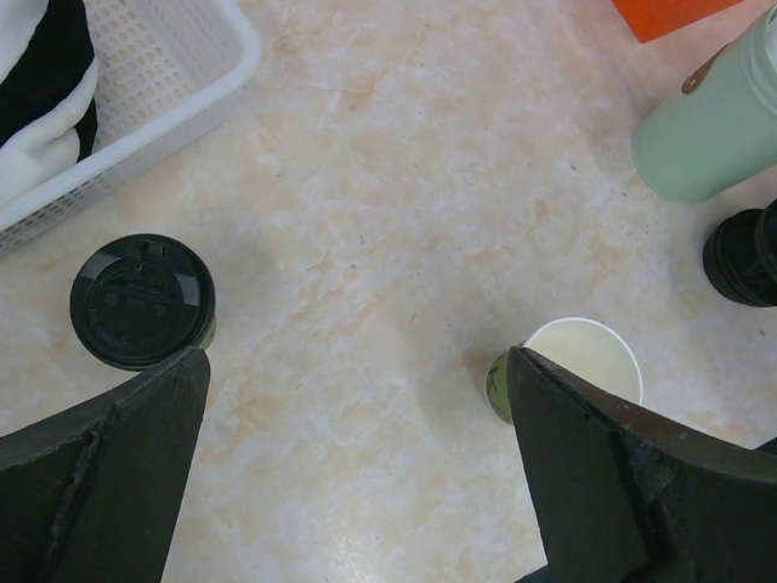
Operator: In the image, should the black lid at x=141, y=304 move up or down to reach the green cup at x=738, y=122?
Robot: up
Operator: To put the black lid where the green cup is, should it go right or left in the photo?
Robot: right
